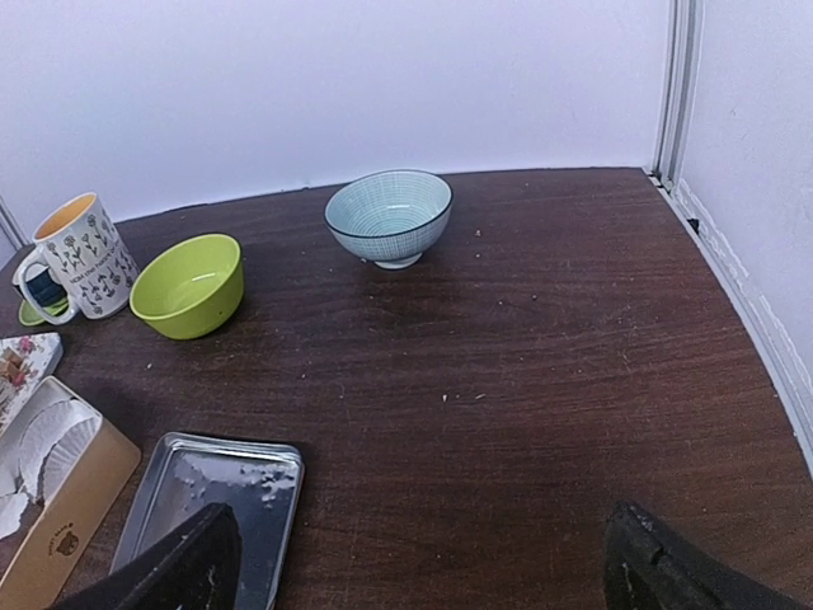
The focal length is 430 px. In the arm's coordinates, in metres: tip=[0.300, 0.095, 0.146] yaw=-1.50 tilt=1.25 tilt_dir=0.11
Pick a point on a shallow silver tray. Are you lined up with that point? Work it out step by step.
Shallow silver tray: at (193, 470)
Where the gripper would land if lowered straight down: (456, 605)
Gap right in the image ≈ -0.175 m
Gap up in the image ≈ 0.083 m
Image right, in the arm's axes = (cos(yaw), sin(yaw)) = (cos(-1.50), sin(-1.50)) = (0.071, -0.997)
Image up, in the arm's axes = (-sin(yaw), cos(yaw)) = (0.997, 0.071)
Move = gap right · image right + gap up · image up = -0.175 · (0.071, -0.997) + 0.083 · (0.997, 0.071) = (0.070, 0.180) m
Target = tip + move = (0.300, 0.095) + (0.070, 0.180) = (0.370, 0.275) m
Distance to move = √(0.070² + 0.180²) = 0.193 m
Lined up (within 0.02 m)? 0.193 ≥ 0.02, so no
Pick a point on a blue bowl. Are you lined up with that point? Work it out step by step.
Blue bowl: at (388, 216)
Where the gripper would land if lowered straight down: (456, 605)
Gap right in the image ≈ -0.040 m
Gap up in the image ≈ 0.327 m
Image right, in the arm's axes = (cos(yaw), sin(yaw)) = (cos(-1.50), sin(-1.50)) = (0.071, -0.997)
Image up, in the arm's axes = (-sin(yaw), cos(yaw)) = (0.997, 0.071)
Move = gap right · image right + gap up · image up = -0.040 · (0.071, -0.997) + 0.327 · (0.997, 0.071) = (0.323, 0.063) m
Target = tip + move = (0.300, 0.095) + (0.323, 0.063) = (0.623, 0.158) m
Distance to move = √(0.323² + 0.063²) = 0.329 m
Lined up (within 0.02 m)? 0.329 ≥ 0.02, so no
